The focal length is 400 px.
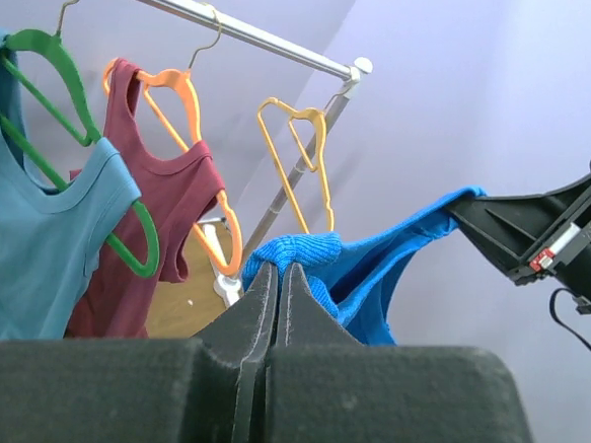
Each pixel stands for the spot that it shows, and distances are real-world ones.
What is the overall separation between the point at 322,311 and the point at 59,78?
0.654 metres

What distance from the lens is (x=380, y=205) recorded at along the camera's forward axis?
845 mm

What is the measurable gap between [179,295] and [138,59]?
46.8 cm

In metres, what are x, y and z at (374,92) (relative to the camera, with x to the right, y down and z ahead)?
(0.167, -0.271, 0.833)

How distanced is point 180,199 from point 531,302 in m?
0.592

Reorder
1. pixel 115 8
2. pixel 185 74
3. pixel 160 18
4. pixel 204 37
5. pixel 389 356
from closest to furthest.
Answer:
1. pixel 389 356
2. pixel 185 74
3. pixel 115 8
4. pixel 160 18
5. pixel 204 37

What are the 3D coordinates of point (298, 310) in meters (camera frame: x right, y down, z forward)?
(0.001, 0.022, 0.096)

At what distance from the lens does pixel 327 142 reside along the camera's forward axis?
91.6 centimetres

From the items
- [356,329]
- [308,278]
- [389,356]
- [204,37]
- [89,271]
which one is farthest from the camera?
[204,37]

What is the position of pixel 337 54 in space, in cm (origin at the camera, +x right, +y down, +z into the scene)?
(9.3, -37.4, 88.4)

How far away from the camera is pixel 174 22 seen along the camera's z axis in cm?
63.4

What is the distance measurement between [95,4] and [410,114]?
56.6 cm

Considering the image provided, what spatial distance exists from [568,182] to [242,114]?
63.2 centimetres

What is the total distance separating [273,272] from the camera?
133 millimetres

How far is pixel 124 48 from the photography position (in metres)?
0.615

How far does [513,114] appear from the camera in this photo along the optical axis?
66.8 centimetres

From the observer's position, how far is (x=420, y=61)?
2.510 feet

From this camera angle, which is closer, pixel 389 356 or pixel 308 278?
pixel 389 356

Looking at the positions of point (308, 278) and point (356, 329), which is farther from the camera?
point (356, 329)

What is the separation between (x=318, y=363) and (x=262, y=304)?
0.070 m

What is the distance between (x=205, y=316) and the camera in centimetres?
84.1

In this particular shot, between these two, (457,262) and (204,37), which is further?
(457,262)

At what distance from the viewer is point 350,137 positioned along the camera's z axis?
87.9 cm
